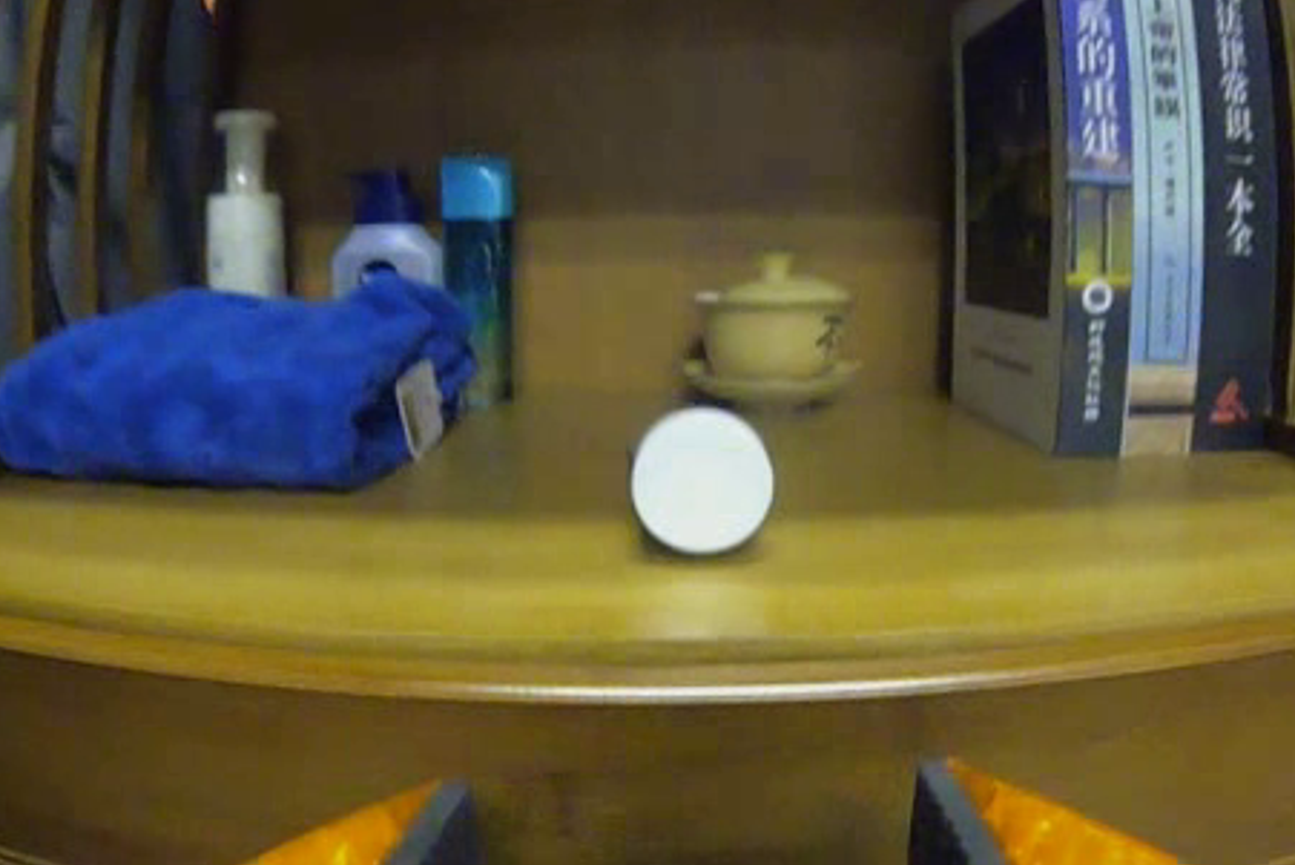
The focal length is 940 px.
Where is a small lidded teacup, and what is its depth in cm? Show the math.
Location: (773, 323)
Endpoints: (693, 333), (845, 333)
Size in the image = 845 - 693 = 152 px
Physical size ≈ 9.2 cm
Depth = focal length * physical size / size in the image = 940 * 9.2 / 152 = 56.9 cm
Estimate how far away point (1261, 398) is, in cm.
43.7
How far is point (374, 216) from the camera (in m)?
0.577
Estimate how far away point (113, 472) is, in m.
0.341
